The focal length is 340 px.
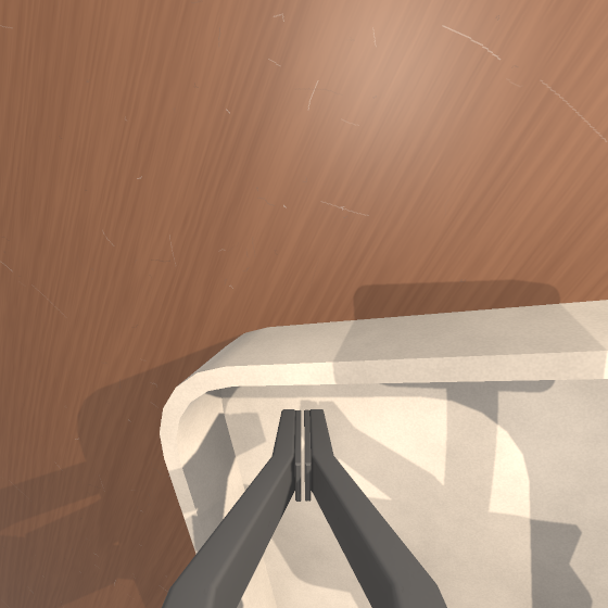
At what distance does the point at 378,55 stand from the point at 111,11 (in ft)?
0.314

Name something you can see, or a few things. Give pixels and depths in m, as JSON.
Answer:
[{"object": "tray", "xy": [417, 450], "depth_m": 0.132}]

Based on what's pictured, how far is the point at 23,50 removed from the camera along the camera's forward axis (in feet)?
0.439

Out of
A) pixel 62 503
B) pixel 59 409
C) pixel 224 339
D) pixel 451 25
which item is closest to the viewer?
pixel 451 25

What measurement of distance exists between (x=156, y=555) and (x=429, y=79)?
27.4cm

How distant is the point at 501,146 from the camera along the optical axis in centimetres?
9.9

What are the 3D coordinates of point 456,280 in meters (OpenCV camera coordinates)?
(0.050, -0.008, 0.113)

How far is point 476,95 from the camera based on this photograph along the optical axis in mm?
97

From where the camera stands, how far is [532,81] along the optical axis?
93mm

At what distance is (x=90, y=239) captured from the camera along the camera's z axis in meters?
0.152

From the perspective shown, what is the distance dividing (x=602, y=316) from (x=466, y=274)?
36 mm

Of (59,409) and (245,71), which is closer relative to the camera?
(245,71)

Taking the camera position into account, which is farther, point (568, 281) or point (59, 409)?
point (59, 409)

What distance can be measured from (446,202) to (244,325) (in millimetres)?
87

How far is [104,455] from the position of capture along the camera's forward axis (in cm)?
19.4

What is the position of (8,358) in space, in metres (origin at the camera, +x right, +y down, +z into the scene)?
(-0.167, 0.031, 0.193)

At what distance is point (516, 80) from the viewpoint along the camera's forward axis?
0.094 metres

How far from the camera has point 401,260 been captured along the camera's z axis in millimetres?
116
